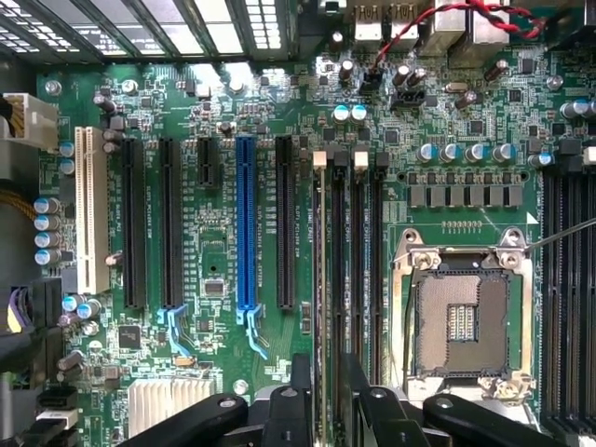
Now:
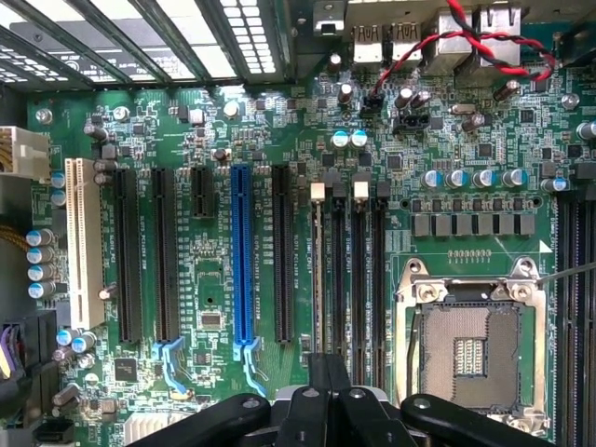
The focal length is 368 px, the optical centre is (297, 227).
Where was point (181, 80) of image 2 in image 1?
[189, 55]
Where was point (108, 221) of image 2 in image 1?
[115, 190]
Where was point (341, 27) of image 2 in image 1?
[344, 5]
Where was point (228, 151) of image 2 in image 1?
[233, 124]
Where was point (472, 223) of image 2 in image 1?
[464, 195]
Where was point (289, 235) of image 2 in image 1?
[291, 205]
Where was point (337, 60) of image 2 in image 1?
[339, 38]
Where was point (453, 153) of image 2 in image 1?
[447, 129]
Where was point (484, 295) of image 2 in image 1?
[475, 264]
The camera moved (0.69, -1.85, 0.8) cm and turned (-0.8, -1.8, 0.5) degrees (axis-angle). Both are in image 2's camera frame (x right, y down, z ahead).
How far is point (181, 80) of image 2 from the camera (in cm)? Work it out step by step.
Match in image 1: (189, 55)
Lens distortion: small
With the camera's turn undone = (189, 55) rotated by (0.8, 1.8, -0.5) degrees = (199, 51)
Parallax in y = 51 − 80 = -29 px
Pixels from centre = 51 − 227 = -176 px
Depth = (focal length × move down − pixels from centre × move ahead) ÷ parallax = (368 × (-1.85) − (-176) × 0.8) ÷ (-29) = (-680.8 − (-140.8)) ÷ (-29) = -540 ÷ (-29) = 18.6 cm
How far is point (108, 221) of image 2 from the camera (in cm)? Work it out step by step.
Match in image 1: (115, 190)
Lens distortion: small
With the camera's turn undone = (115, 190) rotated by (0.8, 1.8, -0.5) degrees = (129, 187)
Parallax in y = 187 − 221 = -34 px
Pixels from centre = 187 − 227 = -40 px
Depth = (focal length × move down − pixels from centre × move ahead) ÷ parallax = (368 × (-1.85) − (-40) × 0.8) ÷ (-34) = (-680.8 − (-32)) ÷ (-34) = -648.8 ÷ (-34) = 19.1 cm
